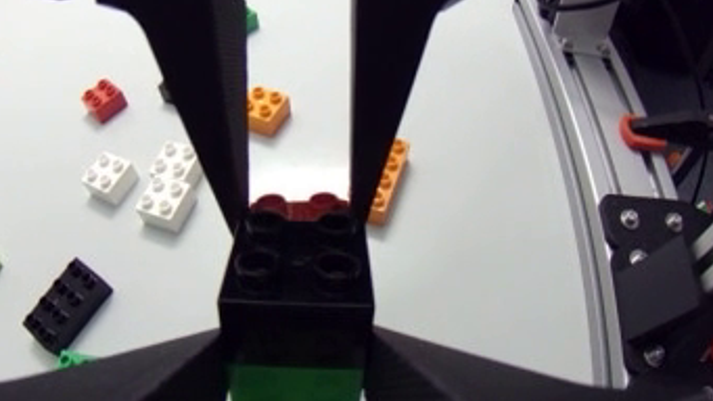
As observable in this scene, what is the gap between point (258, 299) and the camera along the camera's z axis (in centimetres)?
8.9

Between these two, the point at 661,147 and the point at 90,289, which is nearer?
the point at 90,289

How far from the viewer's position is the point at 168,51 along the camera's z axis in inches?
4.19

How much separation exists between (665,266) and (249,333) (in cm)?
22.6

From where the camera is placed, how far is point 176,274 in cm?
29.9

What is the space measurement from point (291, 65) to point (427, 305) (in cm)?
24.9

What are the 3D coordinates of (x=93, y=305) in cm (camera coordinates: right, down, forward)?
(-17.4, 7.1, 27.6)

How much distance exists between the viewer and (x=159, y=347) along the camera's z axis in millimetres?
77

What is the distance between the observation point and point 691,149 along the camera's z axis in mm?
326

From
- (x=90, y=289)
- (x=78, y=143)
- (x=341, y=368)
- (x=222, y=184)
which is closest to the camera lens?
(x=341, y=368)

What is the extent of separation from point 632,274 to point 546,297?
6.7cm

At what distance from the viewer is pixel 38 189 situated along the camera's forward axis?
340 millimetres

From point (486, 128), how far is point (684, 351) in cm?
22.9

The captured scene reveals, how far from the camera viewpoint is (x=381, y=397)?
0.271 ft

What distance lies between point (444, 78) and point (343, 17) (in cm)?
12.9

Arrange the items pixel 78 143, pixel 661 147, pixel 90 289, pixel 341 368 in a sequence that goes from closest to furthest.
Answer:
pixel 341 368 < pixel 90 289 < pixel 661 147 < pixel 78 143

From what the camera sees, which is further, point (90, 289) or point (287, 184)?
point (287, 184)

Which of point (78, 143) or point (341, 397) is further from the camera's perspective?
point (78, 143)

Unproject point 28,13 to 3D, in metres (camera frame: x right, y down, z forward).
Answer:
(-0.454, -0.273, 0.517)

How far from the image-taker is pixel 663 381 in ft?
0.70

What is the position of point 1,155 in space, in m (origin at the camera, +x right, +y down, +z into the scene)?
(-0.339, -0.046, 0.363)

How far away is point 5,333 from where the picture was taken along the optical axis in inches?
10.49

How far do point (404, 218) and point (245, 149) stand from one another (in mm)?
200
